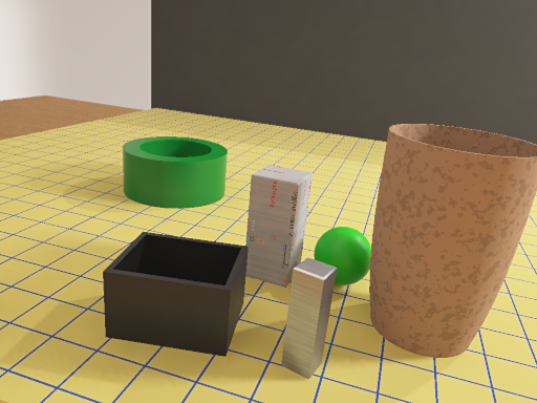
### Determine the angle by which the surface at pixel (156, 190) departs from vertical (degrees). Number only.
0

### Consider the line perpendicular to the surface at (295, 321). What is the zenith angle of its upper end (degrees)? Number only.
90

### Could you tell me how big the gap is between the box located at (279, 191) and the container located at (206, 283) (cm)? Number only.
3.2

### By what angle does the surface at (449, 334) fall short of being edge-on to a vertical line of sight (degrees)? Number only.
9

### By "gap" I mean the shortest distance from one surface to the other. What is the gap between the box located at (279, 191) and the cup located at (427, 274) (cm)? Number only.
5.1

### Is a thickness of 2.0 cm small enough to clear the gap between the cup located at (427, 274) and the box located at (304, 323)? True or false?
true

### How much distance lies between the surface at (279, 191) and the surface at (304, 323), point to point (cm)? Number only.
10.0

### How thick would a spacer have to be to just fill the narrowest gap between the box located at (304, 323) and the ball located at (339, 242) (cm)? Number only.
7.1

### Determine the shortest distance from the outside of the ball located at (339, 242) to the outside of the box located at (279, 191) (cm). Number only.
1.0

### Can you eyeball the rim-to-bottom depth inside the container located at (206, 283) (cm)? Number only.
3.8

